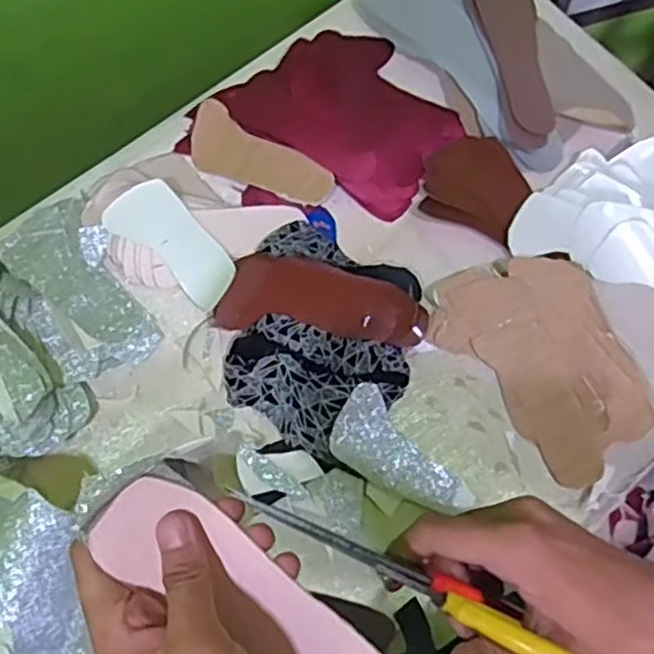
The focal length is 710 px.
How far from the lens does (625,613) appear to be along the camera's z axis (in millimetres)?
325

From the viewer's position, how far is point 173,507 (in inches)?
12.18

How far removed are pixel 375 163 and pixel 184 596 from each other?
556 millimetres

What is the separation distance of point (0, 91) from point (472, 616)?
3.560 ft

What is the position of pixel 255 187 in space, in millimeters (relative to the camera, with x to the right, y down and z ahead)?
(-75, -146, 745)

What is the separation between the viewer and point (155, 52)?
3.563 feet

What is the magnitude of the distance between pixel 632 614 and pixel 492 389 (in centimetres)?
38.9

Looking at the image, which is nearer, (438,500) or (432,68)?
(438,500)

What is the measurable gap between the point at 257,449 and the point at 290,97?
0.371m

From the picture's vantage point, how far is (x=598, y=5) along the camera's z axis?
142.0 centimetres

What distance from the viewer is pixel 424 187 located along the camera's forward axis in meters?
0.761

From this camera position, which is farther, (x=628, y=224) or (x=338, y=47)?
(x=338, y=47)

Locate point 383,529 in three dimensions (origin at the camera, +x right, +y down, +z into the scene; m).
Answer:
(0.053, 0.188, 0.664)

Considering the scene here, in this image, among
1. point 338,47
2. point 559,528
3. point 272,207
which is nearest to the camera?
point 559,528

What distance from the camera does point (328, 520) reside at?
0.663 meters

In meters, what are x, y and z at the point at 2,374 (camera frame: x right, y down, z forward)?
(-0.304, 0.045, 0.657)

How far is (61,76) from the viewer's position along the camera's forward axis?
108.1 centimetres

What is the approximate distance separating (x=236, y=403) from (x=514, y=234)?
335mm

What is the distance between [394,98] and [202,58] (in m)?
0.454

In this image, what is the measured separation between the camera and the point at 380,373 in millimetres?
686

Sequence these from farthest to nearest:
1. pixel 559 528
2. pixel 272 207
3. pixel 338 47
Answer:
1. pixel 338 47
2. pixel 272 207
3. pixel 559 528

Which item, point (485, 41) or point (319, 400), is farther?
point (485, 41)

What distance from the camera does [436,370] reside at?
0.711m
